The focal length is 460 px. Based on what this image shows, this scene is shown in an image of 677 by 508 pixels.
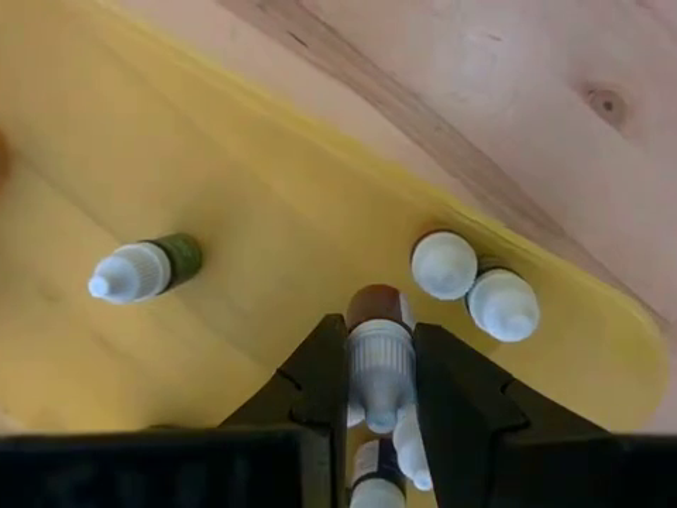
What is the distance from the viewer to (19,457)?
35 millimetres

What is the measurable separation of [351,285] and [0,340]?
153mm

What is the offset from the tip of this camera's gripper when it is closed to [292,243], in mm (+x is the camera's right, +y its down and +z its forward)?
(-28, -24, 57)

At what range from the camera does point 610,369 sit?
0.156 metres

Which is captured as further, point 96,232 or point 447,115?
point 96,232

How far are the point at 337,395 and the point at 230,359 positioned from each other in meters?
0.119

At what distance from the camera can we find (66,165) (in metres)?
0.174

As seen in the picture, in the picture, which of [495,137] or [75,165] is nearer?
[495,137]

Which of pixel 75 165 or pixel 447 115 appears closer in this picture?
pixel 447 115

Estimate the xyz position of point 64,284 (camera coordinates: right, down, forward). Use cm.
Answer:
(-11.0, 1.2, 18.3)

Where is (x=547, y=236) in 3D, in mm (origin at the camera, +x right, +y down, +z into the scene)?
(70, -6, 152)

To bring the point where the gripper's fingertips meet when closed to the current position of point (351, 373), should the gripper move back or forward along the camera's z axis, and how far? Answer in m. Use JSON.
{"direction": "back", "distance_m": 0.034}

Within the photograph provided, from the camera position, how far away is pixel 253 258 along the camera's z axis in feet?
0.555

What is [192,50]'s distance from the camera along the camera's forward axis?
15.9 cm

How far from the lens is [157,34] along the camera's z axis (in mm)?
160

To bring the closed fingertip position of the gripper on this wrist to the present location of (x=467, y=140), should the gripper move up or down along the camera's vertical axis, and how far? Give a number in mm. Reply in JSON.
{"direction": "up", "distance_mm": 58}

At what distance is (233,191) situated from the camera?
16.6 cm

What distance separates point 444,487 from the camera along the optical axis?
74 millimetres

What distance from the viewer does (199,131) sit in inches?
6.45

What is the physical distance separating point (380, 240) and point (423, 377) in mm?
82

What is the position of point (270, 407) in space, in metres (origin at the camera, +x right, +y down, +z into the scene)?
(-0.010, 0.021, 0.064)

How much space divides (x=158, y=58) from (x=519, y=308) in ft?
0.475

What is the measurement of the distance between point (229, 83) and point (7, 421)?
0.175 m

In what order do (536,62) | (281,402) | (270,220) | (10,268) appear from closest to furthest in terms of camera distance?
(281,402) < (536,62) < (270,220) < (10,268)

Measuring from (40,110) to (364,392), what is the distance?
0.541ft

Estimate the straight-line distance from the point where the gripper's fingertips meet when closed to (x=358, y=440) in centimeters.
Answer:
8.0

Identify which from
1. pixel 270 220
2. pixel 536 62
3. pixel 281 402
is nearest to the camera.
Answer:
pixel 281 402
